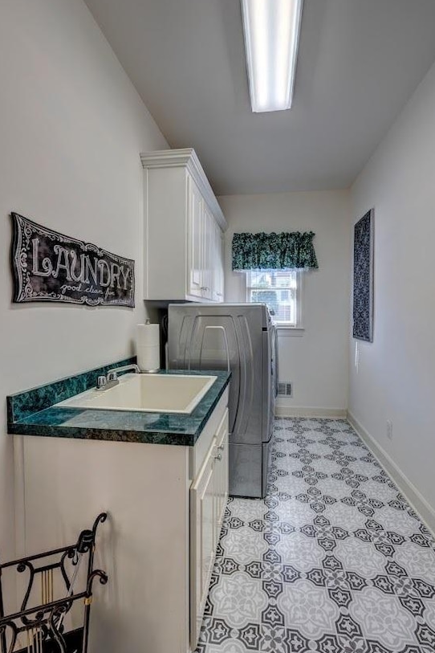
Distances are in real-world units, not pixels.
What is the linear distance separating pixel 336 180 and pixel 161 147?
1948mm

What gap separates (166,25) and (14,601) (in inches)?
101

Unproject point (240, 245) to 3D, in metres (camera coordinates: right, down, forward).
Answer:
(0.28, -0.97, 3.72)

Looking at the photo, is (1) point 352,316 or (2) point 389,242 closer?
(2) point 389,242

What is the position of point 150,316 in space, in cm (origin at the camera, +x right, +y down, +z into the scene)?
(-51, -8, 243)

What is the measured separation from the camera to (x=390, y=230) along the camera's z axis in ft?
7.94

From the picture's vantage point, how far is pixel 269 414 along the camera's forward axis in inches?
84.9

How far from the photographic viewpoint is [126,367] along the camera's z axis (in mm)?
1718

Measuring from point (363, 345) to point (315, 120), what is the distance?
2.02 metres

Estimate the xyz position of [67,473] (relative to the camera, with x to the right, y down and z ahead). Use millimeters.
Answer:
(-489, 479, 1048)

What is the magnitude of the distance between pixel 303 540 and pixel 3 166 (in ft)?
7.13

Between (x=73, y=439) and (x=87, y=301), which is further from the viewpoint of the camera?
(x=87, y=301)

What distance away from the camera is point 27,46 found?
45.4 inches

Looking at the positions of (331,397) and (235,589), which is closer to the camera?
(235,589)

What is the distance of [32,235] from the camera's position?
1.17 meters

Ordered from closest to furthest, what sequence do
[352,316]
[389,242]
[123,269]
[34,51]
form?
[34,51] < [123,269] < [389,242] < [352,316]

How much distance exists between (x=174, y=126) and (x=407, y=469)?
3.03 meters

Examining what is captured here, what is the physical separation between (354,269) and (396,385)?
151 centimetres

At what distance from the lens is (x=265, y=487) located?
2117mm

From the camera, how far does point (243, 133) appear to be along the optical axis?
8.19 ft

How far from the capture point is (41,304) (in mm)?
1238

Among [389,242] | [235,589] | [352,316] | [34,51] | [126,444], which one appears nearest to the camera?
[126,444]

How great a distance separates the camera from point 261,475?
2109 millimetres
